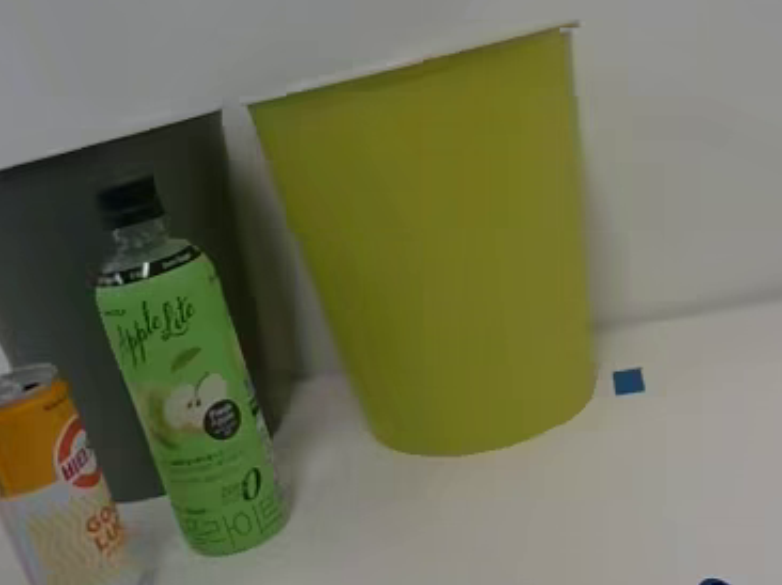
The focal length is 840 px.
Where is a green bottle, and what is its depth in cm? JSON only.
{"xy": [165, 319], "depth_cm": 41.6}
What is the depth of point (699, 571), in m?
0.362
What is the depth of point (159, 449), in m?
0.448
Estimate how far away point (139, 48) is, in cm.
59.8
